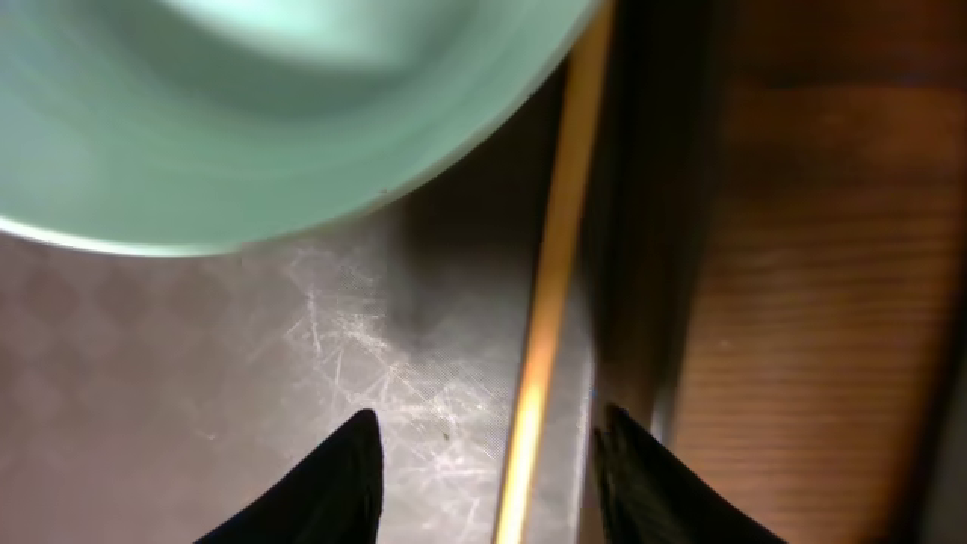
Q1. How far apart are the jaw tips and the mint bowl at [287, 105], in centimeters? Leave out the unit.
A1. 8.0

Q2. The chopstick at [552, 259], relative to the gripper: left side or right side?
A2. right

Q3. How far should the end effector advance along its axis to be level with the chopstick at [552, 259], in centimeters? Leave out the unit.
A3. 2.7

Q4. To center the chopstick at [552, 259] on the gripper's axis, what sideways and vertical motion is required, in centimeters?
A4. 1.6 right / 2.9 up

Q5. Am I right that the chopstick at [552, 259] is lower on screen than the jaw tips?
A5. no

